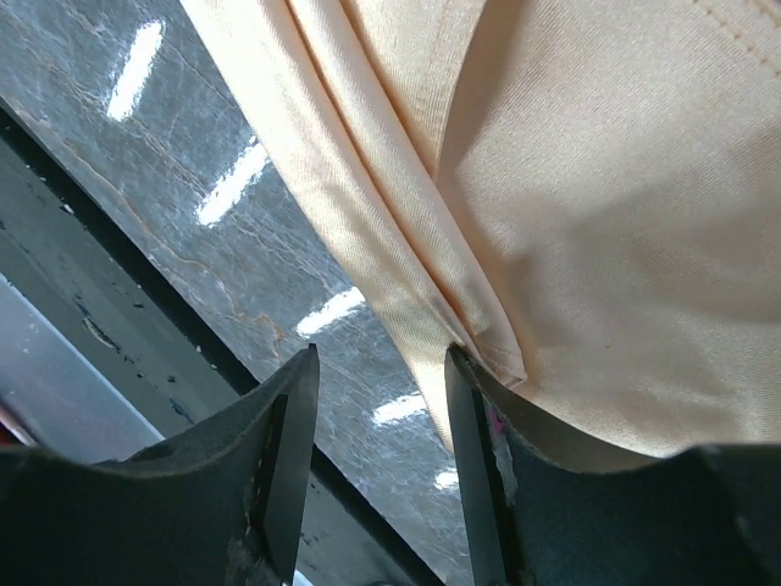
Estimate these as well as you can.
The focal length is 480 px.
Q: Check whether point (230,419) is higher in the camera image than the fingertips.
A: No
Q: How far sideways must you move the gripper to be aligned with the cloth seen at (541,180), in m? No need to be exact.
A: Right by 0.04 m
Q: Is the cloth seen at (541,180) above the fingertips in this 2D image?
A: Yes
